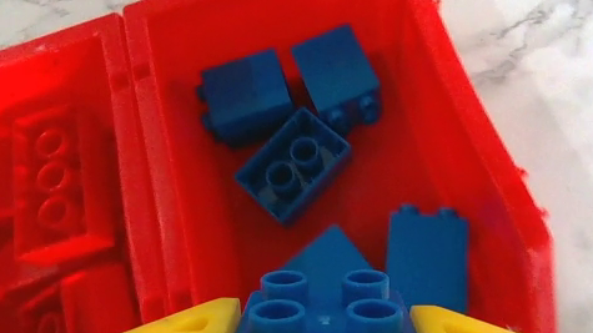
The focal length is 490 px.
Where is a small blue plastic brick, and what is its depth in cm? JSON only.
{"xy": [297, 162], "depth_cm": 22.5}
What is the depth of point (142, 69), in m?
0.19
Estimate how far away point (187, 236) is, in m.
0.17
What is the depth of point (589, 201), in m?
0.23
